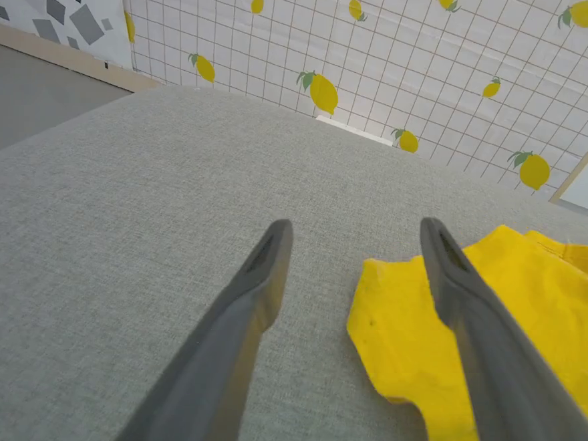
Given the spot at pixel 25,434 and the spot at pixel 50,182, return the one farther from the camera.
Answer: spot at pixel 50,182
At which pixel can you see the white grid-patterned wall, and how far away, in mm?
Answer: 384,45, 702 millimeters
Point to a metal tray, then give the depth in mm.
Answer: Not in frame
